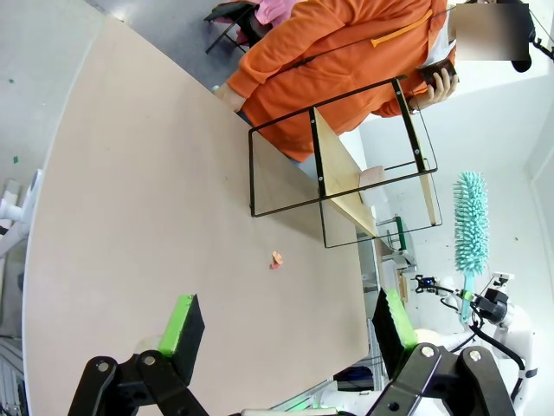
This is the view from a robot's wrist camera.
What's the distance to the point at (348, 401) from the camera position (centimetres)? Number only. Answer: 97.0
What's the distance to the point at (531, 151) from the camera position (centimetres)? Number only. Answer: 274.7
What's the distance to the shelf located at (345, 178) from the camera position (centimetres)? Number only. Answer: 67.1
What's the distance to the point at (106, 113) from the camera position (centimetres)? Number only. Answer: 34.7
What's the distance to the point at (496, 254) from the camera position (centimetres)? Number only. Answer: 297.2
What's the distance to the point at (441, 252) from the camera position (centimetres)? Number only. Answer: 337.4
